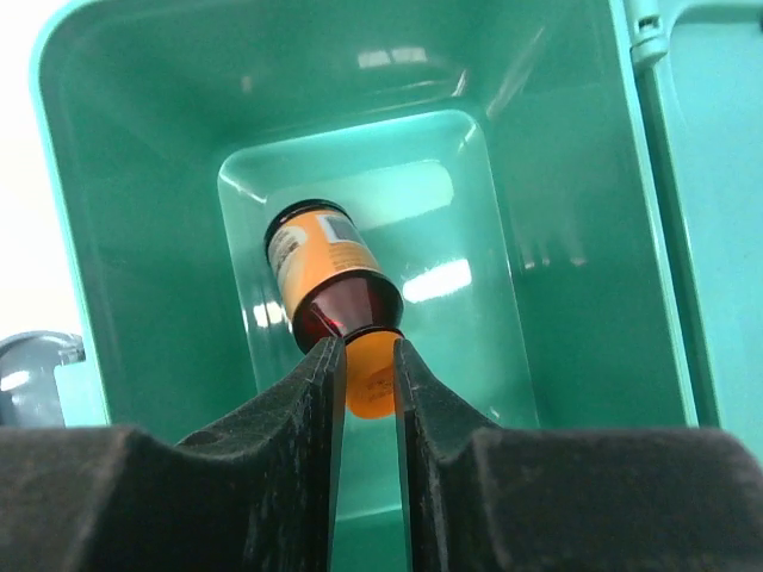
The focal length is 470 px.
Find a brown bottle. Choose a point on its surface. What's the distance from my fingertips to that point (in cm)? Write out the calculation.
Where the fingertips would meet: pixel (366, 350), depth ≈ 14.9 cm
Brown bottle: pixel (335, 288), depth ≈ 16.9 cm
Forward = object depth - fingertip depth = 16.9 - 14.9 = 2.0 cm
Right of the fingertips ≈ -1.2 cm
Down from the fingertips ≈ -2.0 cm
Distance = sqrt(forward^2 + right^2 + down^2) = sqrt(2.0^2 + (-1.2)^2 + (-2.0)^2) = 3.1 cm
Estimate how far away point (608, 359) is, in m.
0.160
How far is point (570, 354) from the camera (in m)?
0.193
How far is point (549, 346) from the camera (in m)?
0.215
